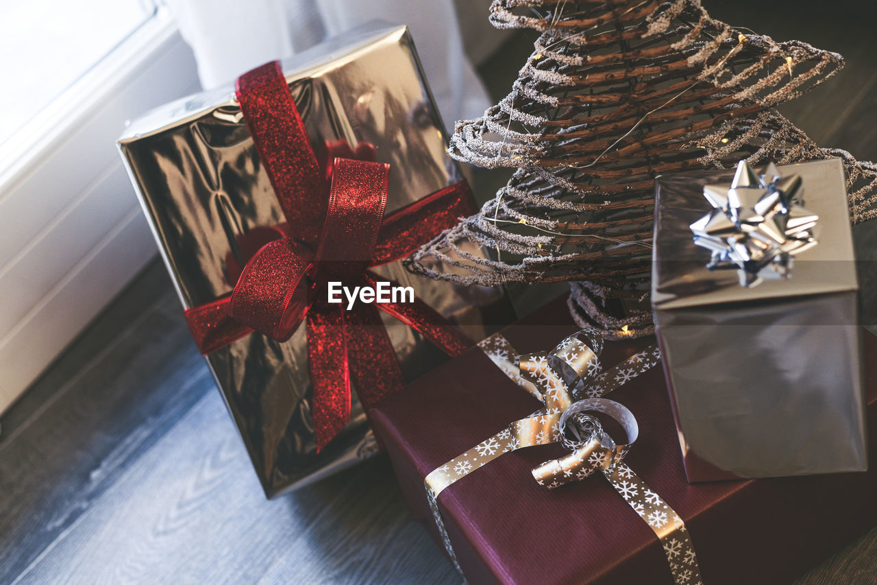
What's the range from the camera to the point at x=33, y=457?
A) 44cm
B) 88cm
B

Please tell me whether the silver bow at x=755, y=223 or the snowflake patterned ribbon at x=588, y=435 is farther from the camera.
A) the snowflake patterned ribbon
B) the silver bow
A

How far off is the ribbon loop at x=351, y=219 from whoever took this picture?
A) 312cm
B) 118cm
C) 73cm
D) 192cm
C

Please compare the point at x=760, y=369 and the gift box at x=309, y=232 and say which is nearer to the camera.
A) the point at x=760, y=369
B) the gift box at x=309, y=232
A

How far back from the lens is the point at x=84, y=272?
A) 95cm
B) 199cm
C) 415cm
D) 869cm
A

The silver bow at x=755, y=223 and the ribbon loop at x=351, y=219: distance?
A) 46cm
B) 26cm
B

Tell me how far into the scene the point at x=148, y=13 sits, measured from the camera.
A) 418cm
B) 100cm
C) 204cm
B

